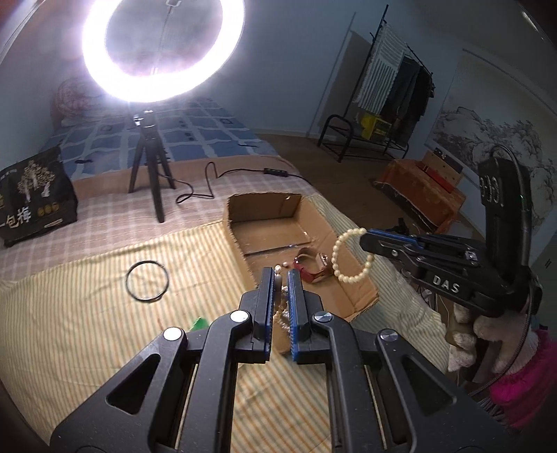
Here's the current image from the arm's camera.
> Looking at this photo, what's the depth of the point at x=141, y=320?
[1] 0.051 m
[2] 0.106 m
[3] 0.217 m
3
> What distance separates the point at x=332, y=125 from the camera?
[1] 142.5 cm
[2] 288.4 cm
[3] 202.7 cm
3
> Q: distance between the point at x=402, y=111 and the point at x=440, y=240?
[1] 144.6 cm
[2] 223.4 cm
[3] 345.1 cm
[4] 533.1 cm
2
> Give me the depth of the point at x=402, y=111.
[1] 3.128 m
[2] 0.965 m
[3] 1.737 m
3
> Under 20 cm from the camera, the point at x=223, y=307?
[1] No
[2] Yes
1
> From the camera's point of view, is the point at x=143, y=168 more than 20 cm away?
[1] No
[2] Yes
2
